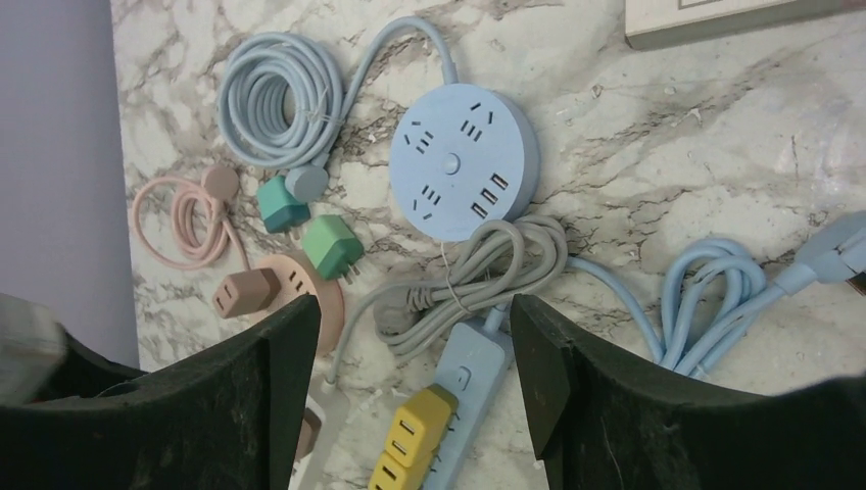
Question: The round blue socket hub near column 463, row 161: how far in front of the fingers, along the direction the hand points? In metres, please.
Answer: 0.156 metres

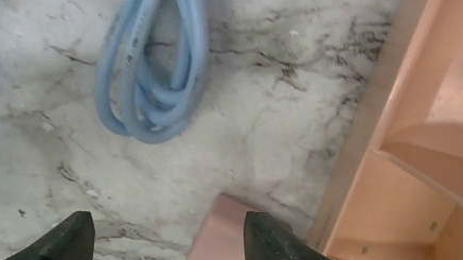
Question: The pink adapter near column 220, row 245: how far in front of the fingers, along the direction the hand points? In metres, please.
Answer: 0.037 metres

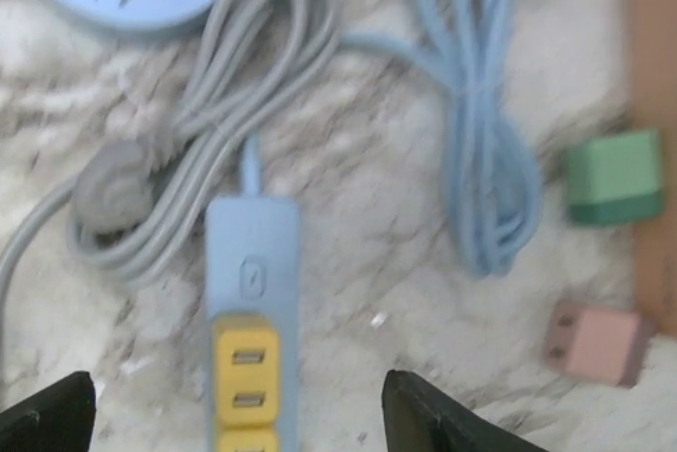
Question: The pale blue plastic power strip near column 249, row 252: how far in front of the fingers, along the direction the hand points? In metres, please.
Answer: 0.120 metres

